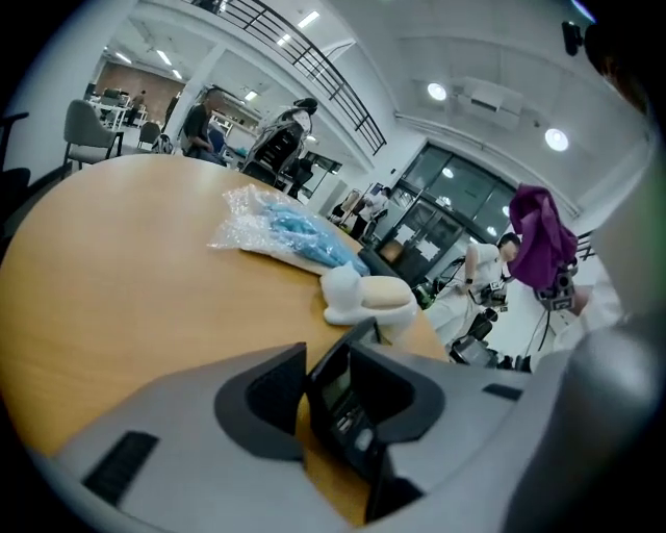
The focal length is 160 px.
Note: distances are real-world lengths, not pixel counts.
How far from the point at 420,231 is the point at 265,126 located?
14.088 ft

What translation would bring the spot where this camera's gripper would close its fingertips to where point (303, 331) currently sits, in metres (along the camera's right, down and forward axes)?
(-0.034, 0.011, 0.035)

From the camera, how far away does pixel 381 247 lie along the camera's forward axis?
454.2 centimetres

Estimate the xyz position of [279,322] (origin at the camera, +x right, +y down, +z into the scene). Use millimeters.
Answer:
(-47, 52, 137)

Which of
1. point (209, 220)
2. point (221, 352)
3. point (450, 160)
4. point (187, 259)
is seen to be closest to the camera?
point (221, 352)

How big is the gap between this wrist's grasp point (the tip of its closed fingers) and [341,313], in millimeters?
73

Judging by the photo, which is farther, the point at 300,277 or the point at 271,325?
the point at 300,277

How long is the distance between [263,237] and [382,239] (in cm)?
461.0

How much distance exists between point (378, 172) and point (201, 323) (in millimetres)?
5556

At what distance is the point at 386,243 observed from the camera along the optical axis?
4468 mm

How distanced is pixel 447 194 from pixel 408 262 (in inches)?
90.11

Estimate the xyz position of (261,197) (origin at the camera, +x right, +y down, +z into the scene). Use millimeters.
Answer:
(-141, -141, 292)

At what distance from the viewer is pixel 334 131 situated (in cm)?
327.7

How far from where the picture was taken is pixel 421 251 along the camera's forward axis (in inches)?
155.25

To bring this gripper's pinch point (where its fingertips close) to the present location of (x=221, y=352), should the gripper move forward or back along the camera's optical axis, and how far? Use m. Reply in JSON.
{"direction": "back", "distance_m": 0.025}

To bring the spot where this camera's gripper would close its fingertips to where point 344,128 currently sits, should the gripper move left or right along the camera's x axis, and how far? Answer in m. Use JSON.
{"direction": "right", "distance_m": 0.369}

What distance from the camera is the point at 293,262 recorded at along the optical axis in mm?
216

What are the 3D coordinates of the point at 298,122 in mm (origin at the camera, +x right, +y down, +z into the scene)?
(-249, -1115, 952)

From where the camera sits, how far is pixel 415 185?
4.111 meters

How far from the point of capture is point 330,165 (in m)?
5.492

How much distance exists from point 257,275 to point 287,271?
50mm

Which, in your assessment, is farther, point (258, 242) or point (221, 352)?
point (258, 242)

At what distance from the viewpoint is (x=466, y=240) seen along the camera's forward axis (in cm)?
325.5

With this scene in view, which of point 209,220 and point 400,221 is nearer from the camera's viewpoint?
point 209,220

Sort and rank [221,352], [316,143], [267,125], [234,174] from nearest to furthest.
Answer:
[221,352], [234,174], [267,125], [316,143]

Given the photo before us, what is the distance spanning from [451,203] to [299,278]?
16.428 ft

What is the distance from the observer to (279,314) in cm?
14.4
